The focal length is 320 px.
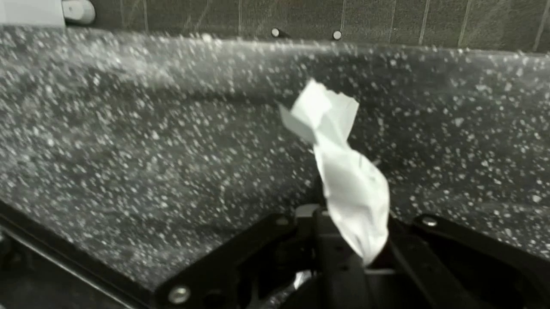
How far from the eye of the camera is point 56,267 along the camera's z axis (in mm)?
208

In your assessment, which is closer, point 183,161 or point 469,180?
point 469,180

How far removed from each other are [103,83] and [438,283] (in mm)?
183

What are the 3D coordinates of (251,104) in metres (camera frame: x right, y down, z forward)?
(-0.013, -0.027, 0.168)

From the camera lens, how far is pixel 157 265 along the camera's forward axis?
0.211 meters

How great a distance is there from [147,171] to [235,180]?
0.055m

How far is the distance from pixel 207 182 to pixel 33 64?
119 mm

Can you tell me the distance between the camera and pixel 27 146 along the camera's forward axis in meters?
0.197

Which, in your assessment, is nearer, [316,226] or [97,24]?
[316,226]

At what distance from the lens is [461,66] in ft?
0.484

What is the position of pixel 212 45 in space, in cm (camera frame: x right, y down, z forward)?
(-3.3, -5.7, 16.2)

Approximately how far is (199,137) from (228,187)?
3.4 cm

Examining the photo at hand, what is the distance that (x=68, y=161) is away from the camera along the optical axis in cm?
19.6

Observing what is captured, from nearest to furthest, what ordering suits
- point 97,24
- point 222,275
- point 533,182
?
1. point 222,275
2. point 533,182
3. point 97,24

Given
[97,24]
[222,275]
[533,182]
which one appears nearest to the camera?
[222,275]

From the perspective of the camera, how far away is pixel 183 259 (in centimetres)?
20.6

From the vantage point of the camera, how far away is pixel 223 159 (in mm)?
180

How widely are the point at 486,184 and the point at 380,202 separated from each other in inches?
3.26

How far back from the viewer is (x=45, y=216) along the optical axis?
212 millimetres

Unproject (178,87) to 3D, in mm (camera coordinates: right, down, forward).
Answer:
(-53, -37, 171)

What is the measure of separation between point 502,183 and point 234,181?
14.1cm

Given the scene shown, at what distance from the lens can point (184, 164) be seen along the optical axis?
0.185 m
